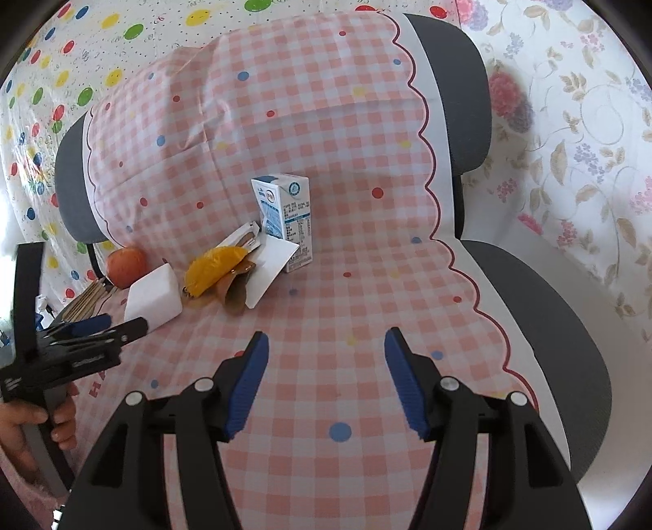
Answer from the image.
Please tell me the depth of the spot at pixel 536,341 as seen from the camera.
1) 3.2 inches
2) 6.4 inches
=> 2)
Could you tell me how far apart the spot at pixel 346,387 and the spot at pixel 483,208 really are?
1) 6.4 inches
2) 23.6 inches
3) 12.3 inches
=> 2)
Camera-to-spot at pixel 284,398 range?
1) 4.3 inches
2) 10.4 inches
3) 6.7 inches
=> 3)
